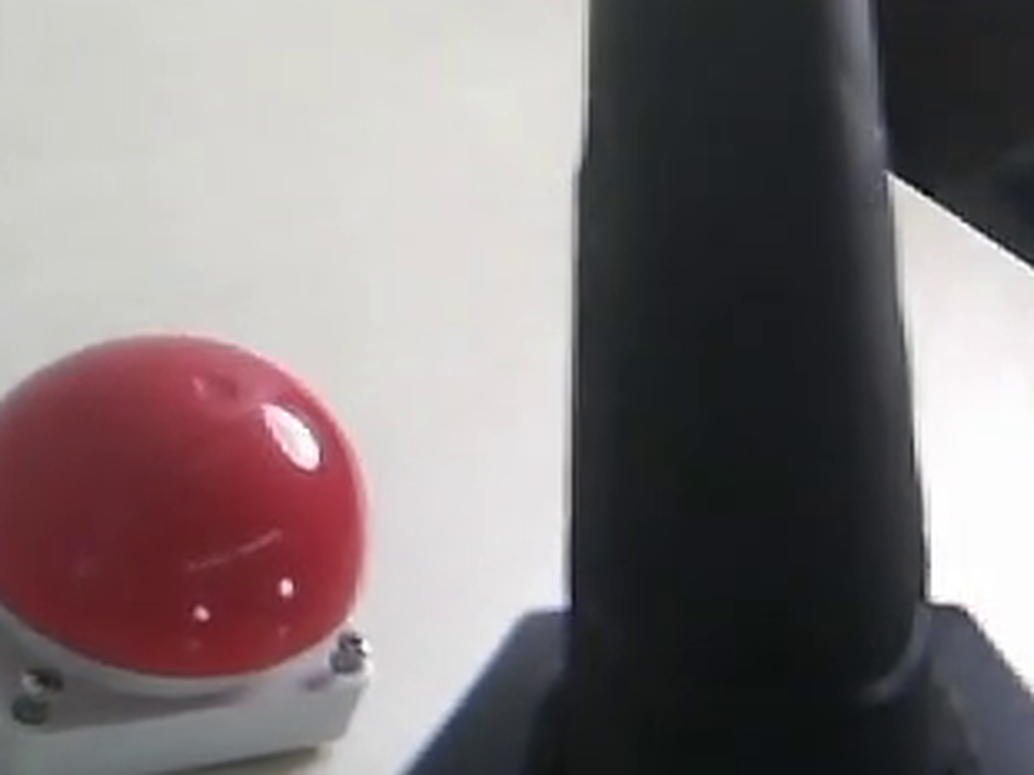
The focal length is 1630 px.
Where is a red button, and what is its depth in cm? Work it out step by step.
Location: (154, 503)
Edge pixels: (156, 337), (156, 673)
Size in the image = 673 − 337 = 336 px
Physical size ≈ 7.4 cm
Distance = focal length × physical size / size in the image = 1630 × 7.4 / 336 = 35.9 cm
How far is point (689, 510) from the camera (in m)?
0.080
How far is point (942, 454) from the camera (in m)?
0.677
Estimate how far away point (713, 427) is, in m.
0.080
